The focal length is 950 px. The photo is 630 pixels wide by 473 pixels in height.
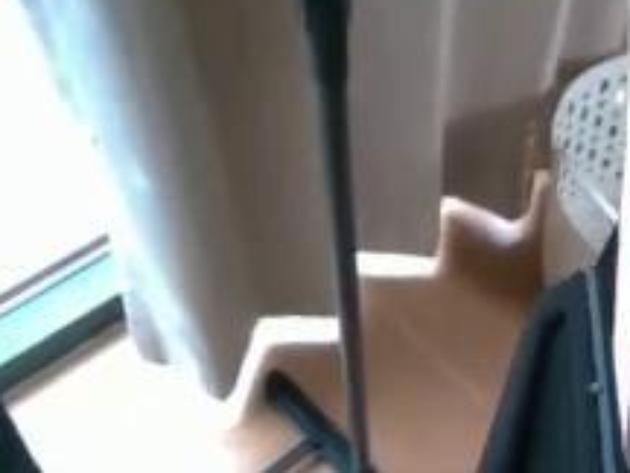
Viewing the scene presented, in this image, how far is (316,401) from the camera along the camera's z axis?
1.344 m

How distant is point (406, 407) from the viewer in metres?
1.334

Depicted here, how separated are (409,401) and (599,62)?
0.545 meters

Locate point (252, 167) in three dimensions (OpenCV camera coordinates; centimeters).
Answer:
(-6.2, -7.4, 111.5)

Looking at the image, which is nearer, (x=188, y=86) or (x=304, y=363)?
(x=188, y=86)

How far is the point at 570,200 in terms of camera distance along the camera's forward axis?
1153 mm

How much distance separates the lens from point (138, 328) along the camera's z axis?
1.258m

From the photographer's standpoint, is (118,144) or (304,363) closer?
(118,144)

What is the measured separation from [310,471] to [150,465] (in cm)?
20.7

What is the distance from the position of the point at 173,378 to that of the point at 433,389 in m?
0.363

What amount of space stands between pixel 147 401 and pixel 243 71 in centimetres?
56.2

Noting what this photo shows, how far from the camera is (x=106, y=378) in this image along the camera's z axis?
4.625ft

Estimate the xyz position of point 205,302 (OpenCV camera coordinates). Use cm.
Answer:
(-12.1, 7.9, 116.6)

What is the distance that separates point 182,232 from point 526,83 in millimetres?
504

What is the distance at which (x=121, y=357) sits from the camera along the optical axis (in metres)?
1.435

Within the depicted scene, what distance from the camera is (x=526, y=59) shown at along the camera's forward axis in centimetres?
122.1

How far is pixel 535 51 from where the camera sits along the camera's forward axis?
1.217 metres

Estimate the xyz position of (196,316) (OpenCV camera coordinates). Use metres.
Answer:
(-0.131, 0.096, 1.168)

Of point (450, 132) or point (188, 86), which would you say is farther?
point (450, 132)

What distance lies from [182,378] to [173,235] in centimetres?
41.5

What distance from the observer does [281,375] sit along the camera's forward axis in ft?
4.478
